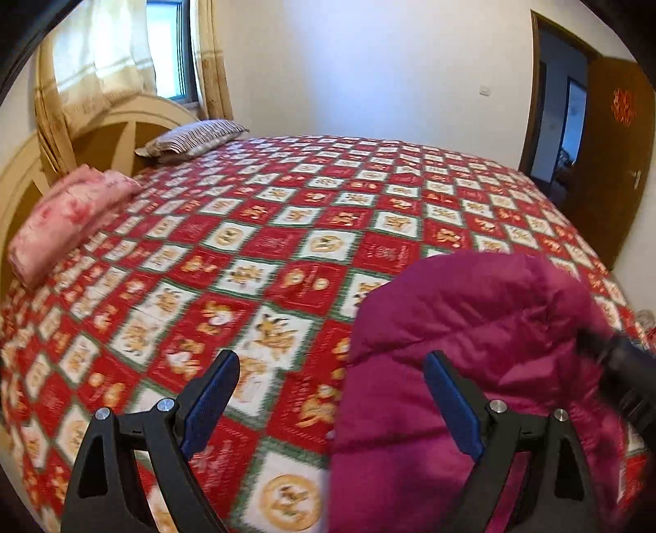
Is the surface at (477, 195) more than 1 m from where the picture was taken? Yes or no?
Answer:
no
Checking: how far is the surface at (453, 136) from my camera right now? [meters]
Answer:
1.632 m
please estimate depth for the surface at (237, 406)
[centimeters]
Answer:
21.5 cm
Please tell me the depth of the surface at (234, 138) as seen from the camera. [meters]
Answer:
1.258 m
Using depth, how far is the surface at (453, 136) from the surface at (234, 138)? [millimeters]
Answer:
1656 mm
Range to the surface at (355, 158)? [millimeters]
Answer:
807 mm
